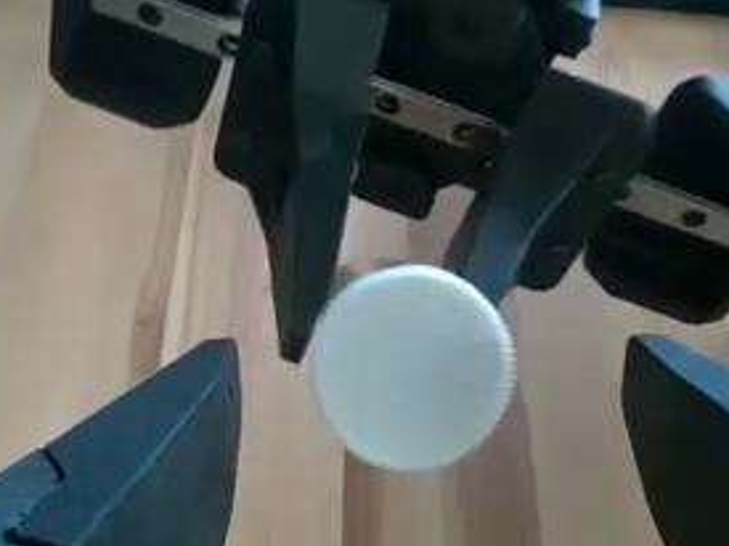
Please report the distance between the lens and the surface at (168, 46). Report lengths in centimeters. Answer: It's roughly 20.9 cm from the lens.
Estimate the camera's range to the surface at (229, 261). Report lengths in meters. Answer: Its depth is about 0.438 m.
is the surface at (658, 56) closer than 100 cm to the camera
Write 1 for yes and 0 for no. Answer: 1
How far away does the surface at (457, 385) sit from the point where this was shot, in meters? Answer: I'd say 0.116 m.
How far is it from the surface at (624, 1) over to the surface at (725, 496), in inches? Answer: approx 21.2 in
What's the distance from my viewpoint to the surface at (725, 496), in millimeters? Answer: Roughly 84 mm.
